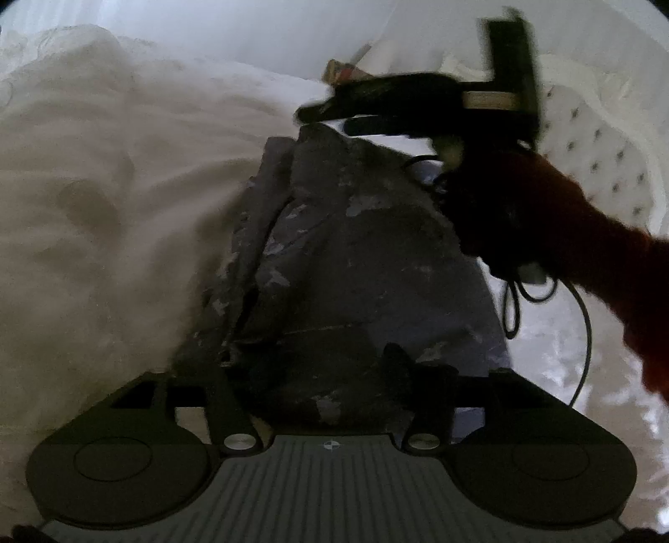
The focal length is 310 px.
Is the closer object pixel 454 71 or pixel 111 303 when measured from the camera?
pixel 111 303

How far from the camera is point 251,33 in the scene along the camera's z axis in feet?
3.552

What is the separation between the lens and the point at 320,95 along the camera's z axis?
727 mm

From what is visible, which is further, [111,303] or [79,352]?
[111,303]

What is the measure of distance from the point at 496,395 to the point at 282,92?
71.5 cm

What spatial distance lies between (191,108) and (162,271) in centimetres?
33.0

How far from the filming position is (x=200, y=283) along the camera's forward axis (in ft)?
0.569

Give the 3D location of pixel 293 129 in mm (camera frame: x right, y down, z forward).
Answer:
(-69, -244, 450)

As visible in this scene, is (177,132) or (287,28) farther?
(287,28)

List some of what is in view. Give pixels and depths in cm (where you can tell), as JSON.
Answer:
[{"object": "black cable", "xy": [589, 339]}, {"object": "tufted white headboard", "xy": [594, 167]}, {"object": "white bed", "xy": [105, 209], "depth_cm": 16.8}]

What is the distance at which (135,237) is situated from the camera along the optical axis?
0.170m

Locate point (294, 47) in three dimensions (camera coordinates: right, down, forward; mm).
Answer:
(-221, -1241, 1285)

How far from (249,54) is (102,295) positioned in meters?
1.558

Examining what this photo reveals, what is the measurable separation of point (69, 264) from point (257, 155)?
0.259 m

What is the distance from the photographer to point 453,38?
48.00 inches

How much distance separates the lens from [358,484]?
0.170 ft

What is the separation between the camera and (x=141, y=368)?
0.123 meters

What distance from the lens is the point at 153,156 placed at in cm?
24.1
